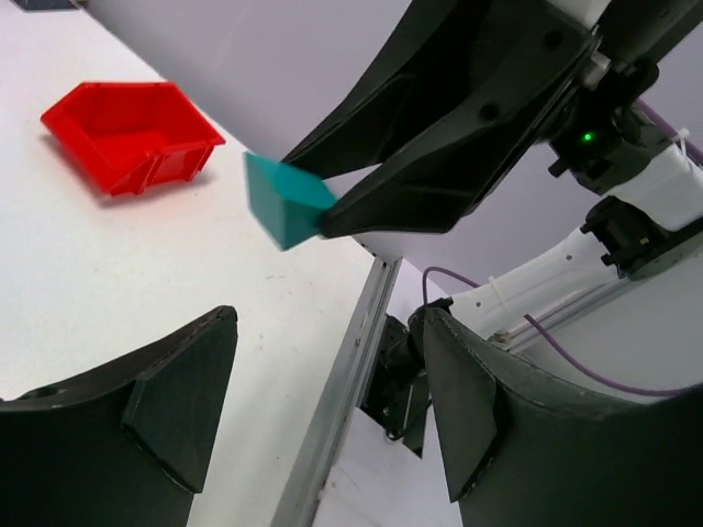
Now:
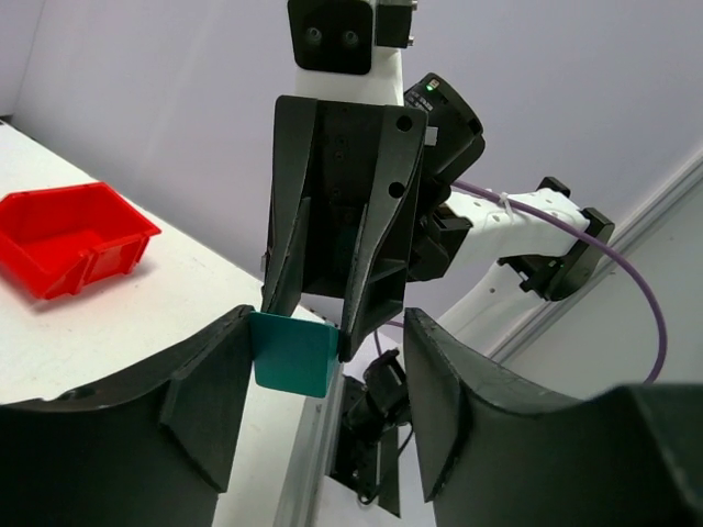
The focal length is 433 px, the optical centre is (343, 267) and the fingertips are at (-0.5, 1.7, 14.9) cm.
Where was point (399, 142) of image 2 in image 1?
[534, 60]
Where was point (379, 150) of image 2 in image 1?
[502, 63]
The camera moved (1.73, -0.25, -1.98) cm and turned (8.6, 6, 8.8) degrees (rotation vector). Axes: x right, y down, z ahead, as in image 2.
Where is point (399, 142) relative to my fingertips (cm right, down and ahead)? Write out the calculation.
In image 1: (534, 60)
Lens distortion: small
Without the rotation = (534, 60) rotated by (-8.6, -6, -8.8) degrees = (447, 120)
Disparity in x = 447 - 399 = 48 px
Pixels from centre = 447 - 343 = 104 px
Depth = (focal length × move right - pixels from centre × move ahead) / disparity = (433 × 1.73 - 104 × (-1.98)) / 48 = (749.09 - (-205.92)) / 48 = 955.01 / 48 = 19.9 cm
Right of the camera = (x - centre x) × depth / focal length = (399 - 343) × 19.9 / 433 = 2.6 cm
Down from the camera = (y - centre y) × depth / focal length = (142 - 267) × 19.9 / 433 = -5.7 cm
Offset = (right, down, depth) - fingertips = (2.6, -5.7, 19.9) - (-0.5, 1.7, 14.9) = (3.1, -7.4, 5.0) cm
Between the fingers? no
